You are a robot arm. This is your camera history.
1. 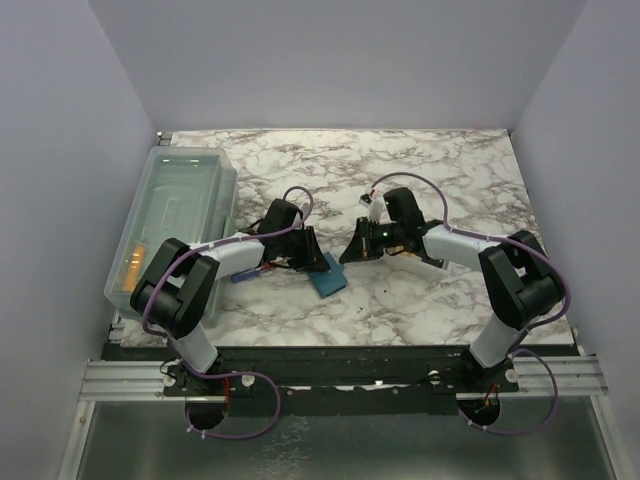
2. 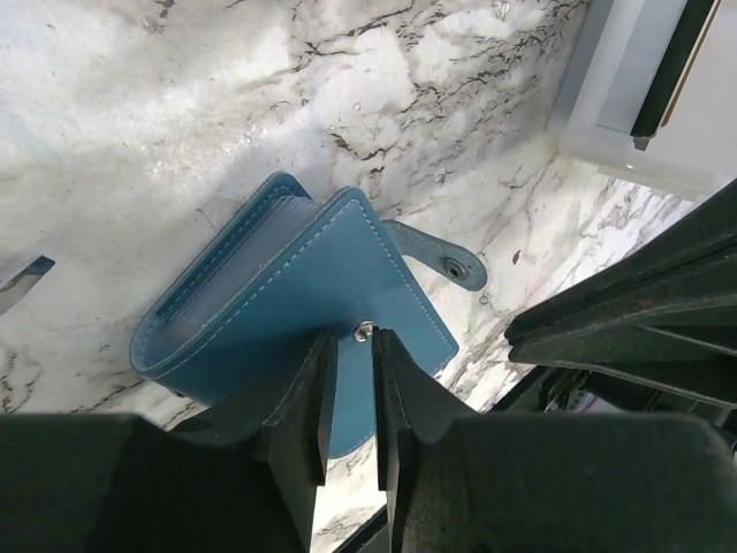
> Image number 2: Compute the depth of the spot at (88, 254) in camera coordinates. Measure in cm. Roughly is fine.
11 cm.
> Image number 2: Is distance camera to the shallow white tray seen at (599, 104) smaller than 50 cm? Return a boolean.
True
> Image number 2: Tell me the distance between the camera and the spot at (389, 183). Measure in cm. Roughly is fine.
18 cm.
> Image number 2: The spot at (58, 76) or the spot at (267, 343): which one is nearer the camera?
The spot at (58, 76).
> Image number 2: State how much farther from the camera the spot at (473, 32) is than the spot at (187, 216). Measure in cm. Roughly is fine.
5 cm.
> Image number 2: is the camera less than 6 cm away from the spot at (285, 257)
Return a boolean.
False
